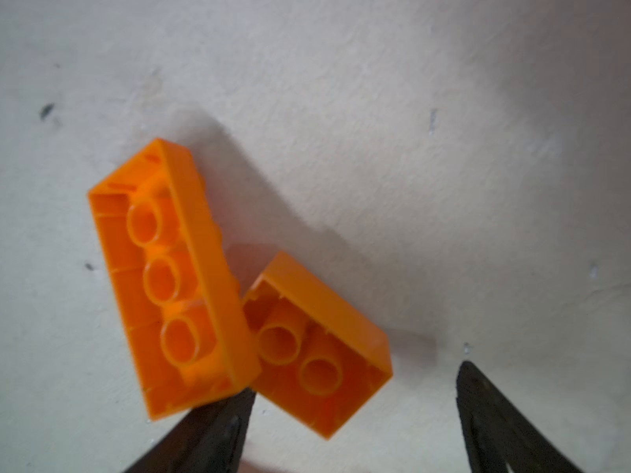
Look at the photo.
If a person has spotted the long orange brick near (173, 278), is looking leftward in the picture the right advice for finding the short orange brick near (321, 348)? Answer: no
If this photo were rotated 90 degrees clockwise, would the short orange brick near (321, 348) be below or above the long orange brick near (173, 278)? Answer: below
